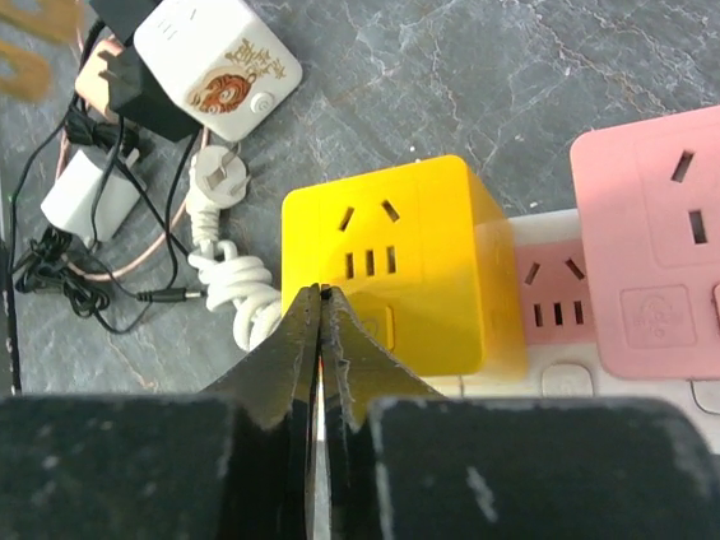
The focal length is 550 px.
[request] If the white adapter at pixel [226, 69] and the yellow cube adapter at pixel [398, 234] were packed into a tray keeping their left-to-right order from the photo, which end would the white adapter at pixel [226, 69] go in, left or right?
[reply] left
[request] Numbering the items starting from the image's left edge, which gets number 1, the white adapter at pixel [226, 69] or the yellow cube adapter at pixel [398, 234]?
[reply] the white adapter
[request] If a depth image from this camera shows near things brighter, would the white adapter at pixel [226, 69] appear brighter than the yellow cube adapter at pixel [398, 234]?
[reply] no
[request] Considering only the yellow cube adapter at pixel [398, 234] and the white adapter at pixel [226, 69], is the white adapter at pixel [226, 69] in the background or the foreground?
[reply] the background
